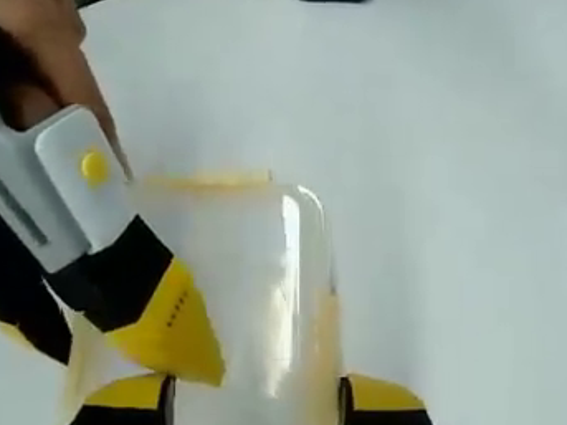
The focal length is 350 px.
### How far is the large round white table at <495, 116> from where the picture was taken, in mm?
258

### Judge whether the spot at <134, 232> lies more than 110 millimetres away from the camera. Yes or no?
no

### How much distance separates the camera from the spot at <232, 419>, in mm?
176

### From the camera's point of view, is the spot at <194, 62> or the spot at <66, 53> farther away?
spot at <194, 62>

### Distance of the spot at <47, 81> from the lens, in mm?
66

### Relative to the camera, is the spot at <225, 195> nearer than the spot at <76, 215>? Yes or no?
no

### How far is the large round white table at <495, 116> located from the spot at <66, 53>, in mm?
310

